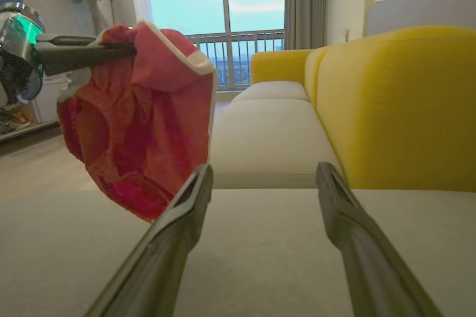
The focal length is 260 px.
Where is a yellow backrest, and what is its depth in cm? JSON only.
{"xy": [413, 106], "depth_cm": 56.0}
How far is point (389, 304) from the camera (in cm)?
5.6
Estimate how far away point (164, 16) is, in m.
4.047
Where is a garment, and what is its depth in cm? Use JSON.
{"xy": [145, 117], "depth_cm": 26.7}
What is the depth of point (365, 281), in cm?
6.4
